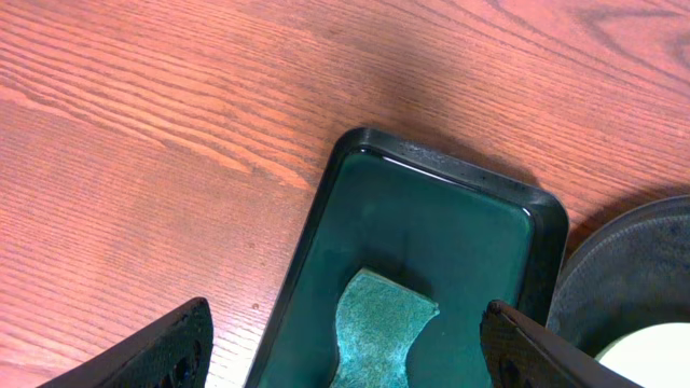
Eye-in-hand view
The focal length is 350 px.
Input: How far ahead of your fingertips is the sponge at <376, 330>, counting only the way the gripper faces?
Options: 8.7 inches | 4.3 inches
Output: 4.3 inches
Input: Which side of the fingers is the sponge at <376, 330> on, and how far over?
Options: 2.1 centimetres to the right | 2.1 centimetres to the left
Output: 2.1 centimetres to the right
